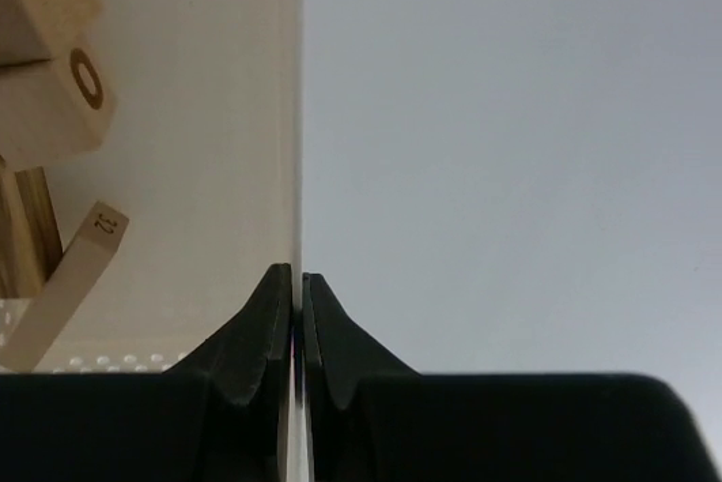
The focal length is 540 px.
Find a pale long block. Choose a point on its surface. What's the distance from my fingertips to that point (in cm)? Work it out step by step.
Where the fingertips would meet: at (292, 282), depth ≈ 14.9 cm
Pale long block: at (91, 251), depth ≈ 21.6 cm
Forward = object depth − fingertip depth = 21.6 − 14.9 = 6.7 cm
Right of the fingertips ≈ -8.2 cm
Down from the fingertips ≈ -0.2 cm
Distance = √(forward² + right² + down²) = √(6.7² + (-8.2)² + (-0.2)²) = 10.6 cm
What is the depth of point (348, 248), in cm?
66.5
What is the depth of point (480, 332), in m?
0.720
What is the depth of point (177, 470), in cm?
3.2
